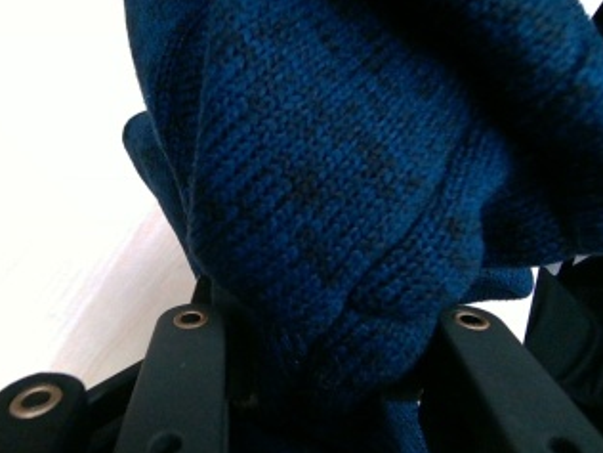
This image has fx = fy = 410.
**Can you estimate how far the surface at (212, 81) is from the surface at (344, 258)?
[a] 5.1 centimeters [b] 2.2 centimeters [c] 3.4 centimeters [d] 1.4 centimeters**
[c]

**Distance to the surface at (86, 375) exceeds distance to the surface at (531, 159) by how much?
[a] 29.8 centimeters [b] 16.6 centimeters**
[b]

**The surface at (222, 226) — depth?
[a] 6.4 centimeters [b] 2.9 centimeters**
[a]

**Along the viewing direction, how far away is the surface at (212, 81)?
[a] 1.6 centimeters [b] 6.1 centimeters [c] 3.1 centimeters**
[b]

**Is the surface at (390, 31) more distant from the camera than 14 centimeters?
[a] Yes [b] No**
[b]

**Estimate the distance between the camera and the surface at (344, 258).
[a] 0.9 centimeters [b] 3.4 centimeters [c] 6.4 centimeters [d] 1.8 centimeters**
[c]

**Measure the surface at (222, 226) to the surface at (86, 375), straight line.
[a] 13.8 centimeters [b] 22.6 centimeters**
[b]

